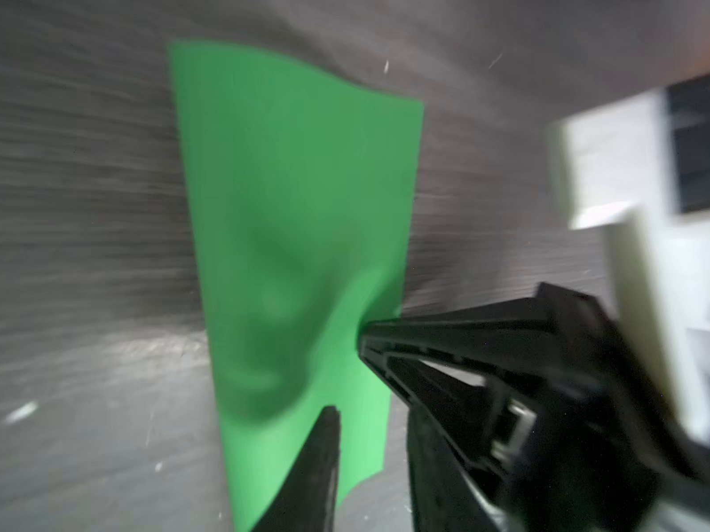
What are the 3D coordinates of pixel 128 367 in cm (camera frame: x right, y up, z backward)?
(-7.5, -3.1, -10.4)

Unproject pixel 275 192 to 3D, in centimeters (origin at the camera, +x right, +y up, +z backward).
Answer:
(-2.7, 2.4, -10.6)

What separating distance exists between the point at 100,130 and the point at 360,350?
0.387 ft

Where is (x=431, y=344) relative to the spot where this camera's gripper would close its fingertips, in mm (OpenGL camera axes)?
(26, 19, -22)

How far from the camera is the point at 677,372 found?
72 millimetres

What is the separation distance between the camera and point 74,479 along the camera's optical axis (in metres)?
0.109

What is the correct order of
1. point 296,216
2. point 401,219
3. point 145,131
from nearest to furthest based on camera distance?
point 145,131 → point 296,216 → point 401,219

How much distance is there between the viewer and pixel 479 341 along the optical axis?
106 mm

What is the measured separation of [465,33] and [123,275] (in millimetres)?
149

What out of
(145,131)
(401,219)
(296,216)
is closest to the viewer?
(145,131)

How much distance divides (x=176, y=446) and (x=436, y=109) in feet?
0.540

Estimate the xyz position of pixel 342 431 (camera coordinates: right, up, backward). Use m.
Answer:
(-0.006, -0.082, -0.162)

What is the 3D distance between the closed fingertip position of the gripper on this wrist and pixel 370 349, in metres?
0.045

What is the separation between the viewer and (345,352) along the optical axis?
145 millimetres

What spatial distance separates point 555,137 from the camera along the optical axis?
7.6 cm

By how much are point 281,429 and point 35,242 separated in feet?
0.359

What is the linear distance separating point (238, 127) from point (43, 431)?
0.108 meters

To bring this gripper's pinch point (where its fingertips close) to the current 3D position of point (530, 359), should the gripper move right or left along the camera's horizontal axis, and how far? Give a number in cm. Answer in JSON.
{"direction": "right", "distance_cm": 5.2}

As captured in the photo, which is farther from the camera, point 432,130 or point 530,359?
point 432,130

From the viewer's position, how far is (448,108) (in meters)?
0.125

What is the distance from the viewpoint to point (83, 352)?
97mm

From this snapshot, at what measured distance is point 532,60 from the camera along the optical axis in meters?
0.137

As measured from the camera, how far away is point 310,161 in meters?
0.107

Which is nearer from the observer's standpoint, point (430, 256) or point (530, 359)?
point (530, 359)

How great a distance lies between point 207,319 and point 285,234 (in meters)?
0.040

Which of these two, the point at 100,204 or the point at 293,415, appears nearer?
the point at 100,204

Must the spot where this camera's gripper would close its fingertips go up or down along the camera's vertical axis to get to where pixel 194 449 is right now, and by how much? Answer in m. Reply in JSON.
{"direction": "down", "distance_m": 0.021}
